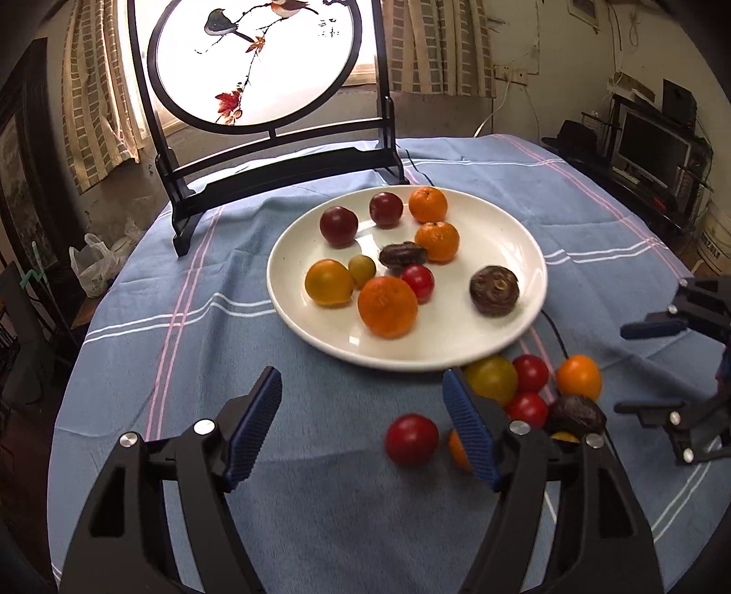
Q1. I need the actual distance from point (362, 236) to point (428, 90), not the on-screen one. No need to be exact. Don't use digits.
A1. thirty-one inches

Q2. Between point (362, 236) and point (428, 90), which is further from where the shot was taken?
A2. point (428, 90)

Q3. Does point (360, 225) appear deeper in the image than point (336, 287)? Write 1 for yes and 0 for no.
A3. 1

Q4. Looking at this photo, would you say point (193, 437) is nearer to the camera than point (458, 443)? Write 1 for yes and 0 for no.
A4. 1

